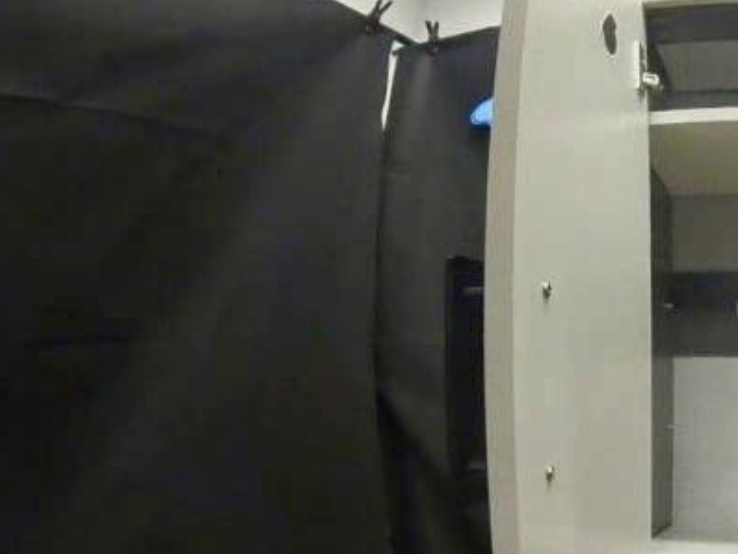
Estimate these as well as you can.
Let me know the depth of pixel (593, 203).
12.9 inches
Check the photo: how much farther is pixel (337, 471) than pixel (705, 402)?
12.4 inches
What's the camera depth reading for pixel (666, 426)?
22.7 inches
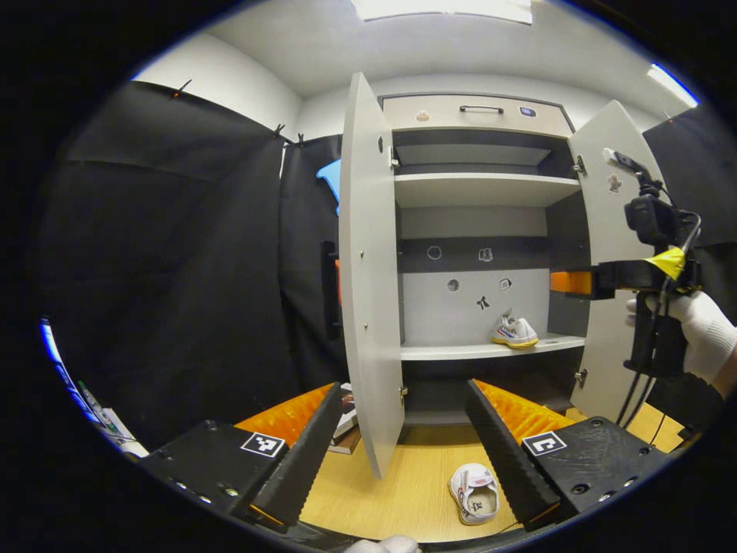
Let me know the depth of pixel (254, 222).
34.2 inches
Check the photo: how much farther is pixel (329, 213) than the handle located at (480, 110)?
22.7 inches
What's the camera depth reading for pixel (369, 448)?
10.0 inches
